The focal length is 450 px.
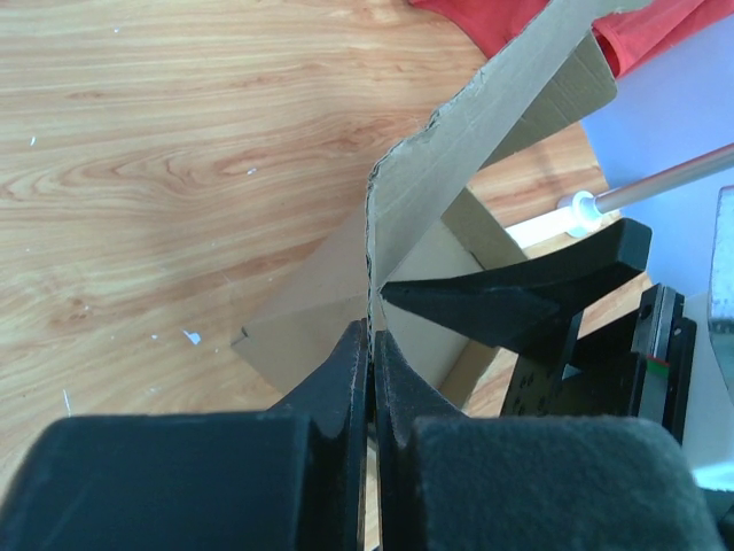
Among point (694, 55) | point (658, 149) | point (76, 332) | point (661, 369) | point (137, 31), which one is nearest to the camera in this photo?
point (661, 369)

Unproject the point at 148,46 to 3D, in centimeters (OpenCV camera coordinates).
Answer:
(-20.2, -20.8, 39.6)

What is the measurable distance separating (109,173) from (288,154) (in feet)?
0.511

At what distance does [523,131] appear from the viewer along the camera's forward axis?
0.362 metres

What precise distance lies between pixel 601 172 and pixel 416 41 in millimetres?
343

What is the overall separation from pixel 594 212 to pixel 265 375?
46.1cm

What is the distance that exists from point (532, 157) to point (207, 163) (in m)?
0.425

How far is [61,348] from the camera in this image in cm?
31.5

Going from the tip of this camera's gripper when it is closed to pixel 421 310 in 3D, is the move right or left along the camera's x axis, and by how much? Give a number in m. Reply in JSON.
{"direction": "right", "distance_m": 0.024}

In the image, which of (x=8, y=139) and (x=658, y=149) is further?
(x=658, y=149)

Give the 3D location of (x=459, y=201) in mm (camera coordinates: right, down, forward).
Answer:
(87, -79, 456)

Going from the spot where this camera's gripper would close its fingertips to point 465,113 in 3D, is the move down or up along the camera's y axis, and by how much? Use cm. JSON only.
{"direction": "up", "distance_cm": 7.4}

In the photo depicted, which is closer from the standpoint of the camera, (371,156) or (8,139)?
(8,139)

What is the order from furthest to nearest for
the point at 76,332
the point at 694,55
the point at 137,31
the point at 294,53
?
the point at 694,55, the point at 294,53, the point at 137,31, the point at 76,332

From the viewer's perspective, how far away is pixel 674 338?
0.451 feet

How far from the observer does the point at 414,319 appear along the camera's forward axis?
0.442 metres

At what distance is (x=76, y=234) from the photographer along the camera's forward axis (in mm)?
336

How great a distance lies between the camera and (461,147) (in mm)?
154

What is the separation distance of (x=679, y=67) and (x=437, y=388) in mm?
561

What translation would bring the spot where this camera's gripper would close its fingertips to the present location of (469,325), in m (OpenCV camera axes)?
(0.047, 0.004, 0.068)

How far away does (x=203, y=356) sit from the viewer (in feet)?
1.172

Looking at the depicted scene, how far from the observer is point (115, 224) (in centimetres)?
35.0

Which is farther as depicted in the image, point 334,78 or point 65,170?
point 334,78

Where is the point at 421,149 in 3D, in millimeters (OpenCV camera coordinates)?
(14, -39, 134)

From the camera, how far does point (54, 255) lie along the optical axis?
0.326 metres

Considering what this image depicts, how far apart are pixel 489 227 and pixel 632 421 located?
0.441m

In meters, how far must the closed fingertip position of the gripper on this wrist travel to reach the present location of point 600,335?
0.096
